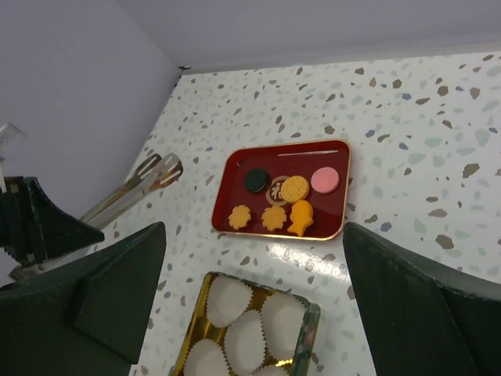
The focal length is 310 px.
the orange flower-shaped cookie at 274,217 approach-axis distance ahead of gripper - 20.4 centimetres
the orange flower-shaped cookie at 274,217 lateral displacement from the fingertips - right 2.9 centimetres
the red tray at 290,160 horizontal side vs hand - right
